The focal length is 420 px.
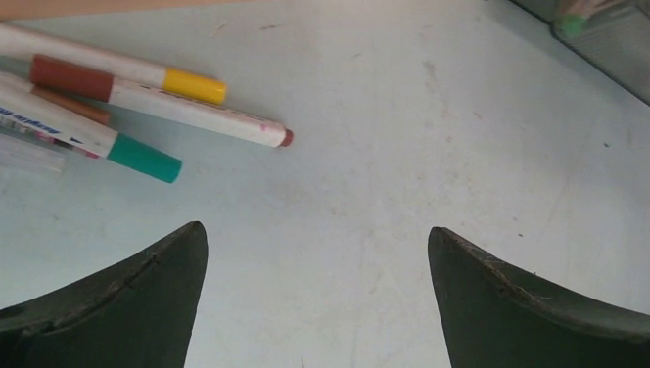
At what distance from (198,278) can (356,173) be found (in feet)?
0.464

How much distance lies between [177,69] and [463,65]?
213 mm

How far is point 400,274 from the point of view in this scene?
0.276 m

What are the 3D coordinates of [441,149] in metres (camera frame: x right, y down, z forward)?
(0.083, -0.025, 0.301)

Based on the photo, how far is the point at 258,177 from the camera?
0.755ft

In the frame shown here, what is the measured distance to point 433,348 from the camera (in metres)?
0.287

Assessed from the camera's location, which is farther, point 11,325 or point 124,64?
point 124,64

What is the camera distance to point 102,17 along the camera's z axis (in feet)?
0.642

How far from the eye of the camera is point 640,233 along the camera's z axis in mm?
440

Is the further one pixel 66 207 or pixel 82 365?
pixel 66 207

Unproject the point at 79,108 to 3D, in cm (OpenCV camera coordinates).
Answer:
(-10.5, -3.2, 17.7)

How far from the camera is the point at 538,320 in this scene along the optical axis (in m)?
0.075

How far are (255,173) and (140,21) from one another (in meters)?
0.094

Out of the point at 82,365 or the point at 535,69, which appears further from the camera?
the point at 535,69

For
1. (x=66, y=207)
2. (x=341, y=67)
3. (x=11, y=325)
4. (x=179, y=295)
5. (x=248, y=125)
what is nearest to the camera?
(x=11, y=325)

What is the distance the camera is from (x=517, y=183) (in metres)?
0.342

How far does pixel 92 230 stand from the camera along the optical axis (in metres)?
0.187

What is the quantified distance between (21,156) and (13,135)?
0.50 inches

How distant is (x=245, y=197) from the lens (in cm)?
22.5

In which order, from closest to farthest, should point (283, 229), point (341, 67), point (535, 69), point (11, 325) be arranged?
1. point (11, 325)
2. point (283, 229)
3. point (341, 67)
4. point (535, 69)

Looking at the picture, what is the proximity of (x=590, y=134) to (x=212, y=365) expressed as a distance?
39.1 centimetres

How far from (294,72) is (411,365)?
20.2 cm

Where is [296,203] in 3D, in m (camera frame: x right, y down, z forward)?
(-0.017, 0.011, 0.241)
